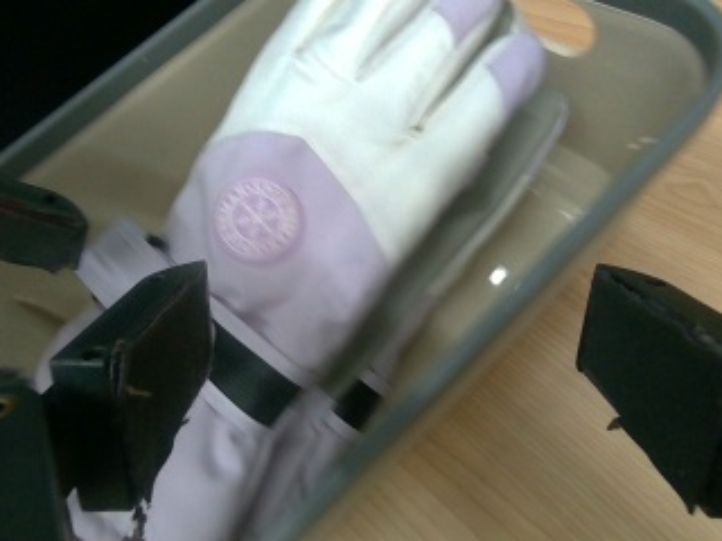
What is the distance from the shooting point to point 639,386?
0.269 ft

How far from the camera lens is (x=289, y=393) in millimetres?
153

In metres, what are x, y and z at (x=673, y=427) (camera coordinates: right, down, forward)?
(0.047, 0.024, 0.075)

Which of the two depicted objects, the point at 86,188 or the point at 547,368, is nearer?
the point at 547,368

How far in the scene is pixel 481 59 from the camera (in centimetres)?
17.4

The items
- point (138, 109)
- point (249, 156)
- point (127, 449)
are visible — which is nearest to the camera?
point (127, 449)

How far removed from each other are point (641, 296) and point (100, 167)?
22.4 cm

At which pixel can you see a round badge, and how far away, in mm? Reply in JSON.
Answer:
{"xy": [256, 215], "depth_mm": 168}

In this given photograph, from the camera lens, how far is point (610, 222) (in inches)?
5.34

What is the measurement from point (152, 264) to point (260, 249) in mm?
39

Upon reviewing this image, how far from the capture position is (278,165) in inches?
6.72

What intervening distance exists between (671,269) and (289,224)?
16.1 cm

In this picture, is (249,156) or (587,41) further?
(587,41)

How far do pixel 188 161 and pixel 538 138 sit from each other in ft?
0.544

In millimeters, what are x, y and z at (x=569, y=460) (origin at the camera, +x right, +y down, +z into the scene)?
(78, 71, 184)

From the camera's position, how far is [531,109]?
0.201 metres

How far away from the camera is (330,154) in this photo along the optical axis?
0.170 meters

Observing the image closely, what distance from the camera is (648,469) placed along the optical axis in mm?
178
